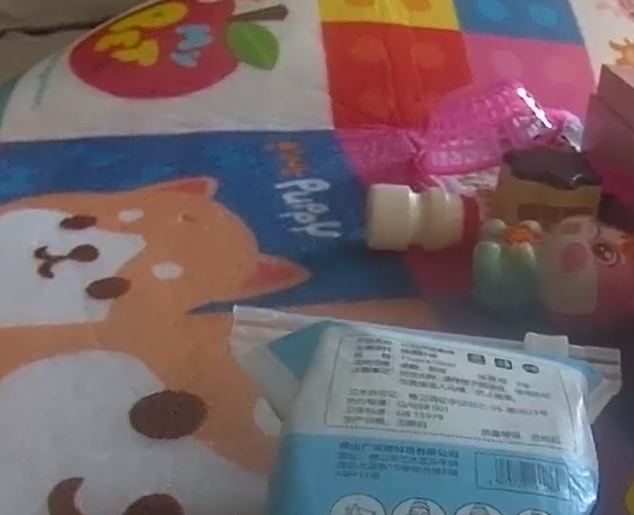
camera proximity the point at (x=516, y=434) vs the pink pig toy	The point at (x=516, y=434).
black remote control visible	No.
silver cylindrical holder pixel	Not in frame.
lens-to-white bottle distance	288 millimeters.
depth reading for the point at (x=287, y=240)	309 millimeters.
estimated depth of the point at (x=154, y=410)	210 millimeters.
